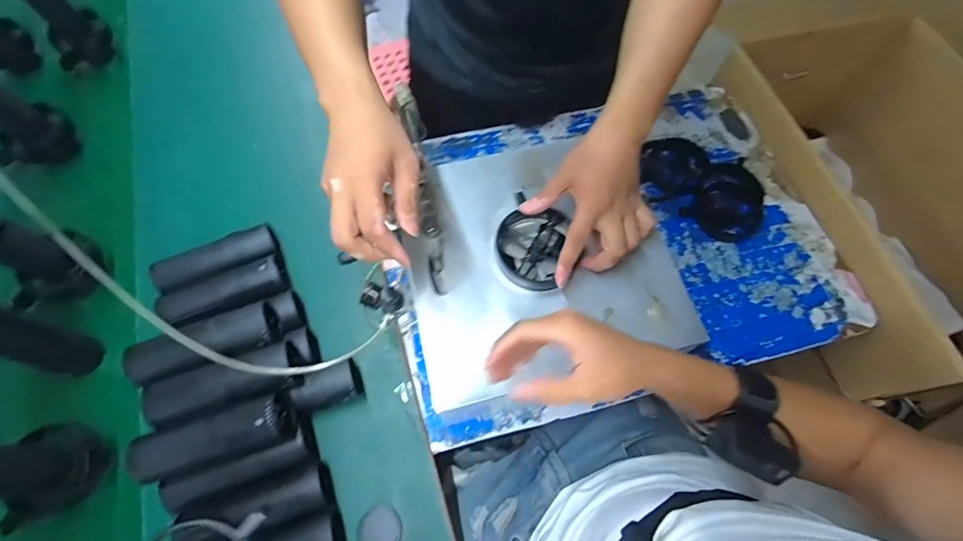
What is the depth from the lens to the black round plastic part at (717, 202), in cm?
71.4
